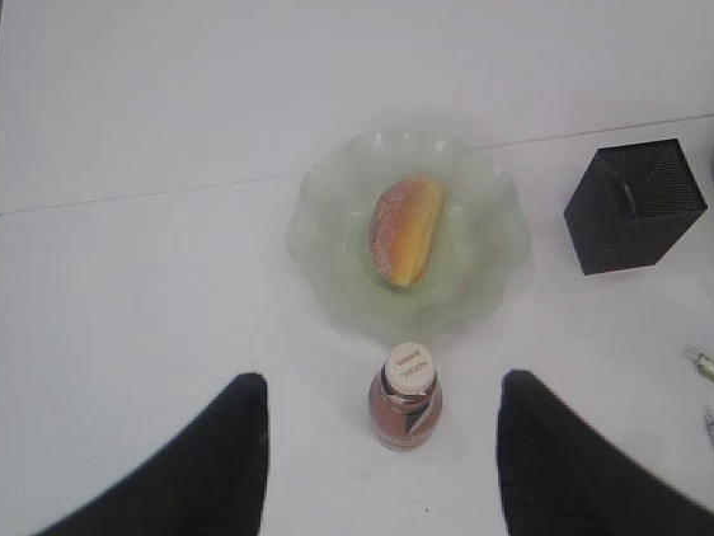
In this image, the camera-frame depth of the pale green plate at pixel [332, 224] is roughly 60 cm.
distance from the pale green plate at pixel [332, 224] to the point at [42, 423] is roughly 31 cm
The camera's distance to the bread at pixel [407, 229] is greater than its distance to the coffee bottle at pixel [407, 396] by 15 cm.
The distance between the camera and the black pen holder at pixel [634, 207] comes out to 50 cm.
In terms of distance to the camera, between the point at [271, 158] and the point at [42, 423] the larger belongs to the point at [271, 158].
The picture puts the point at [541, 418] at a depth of 10 cm.
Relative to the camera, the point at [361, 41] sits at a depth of 73 cm.
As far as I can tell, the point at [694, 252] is 60 cm from the camera.
